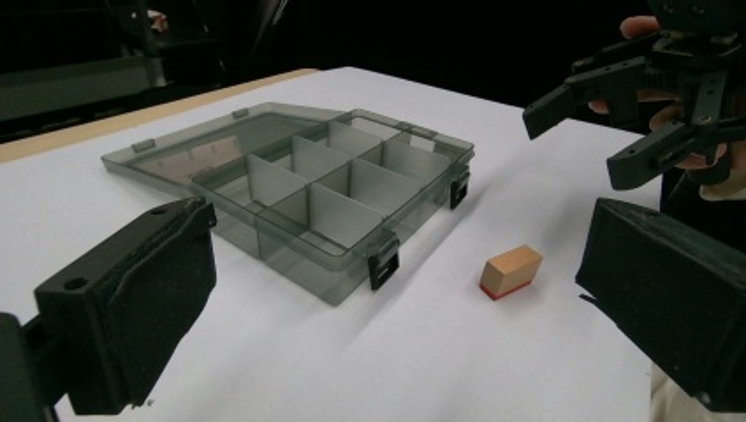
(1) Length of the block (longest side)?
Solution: about 0.044 meters
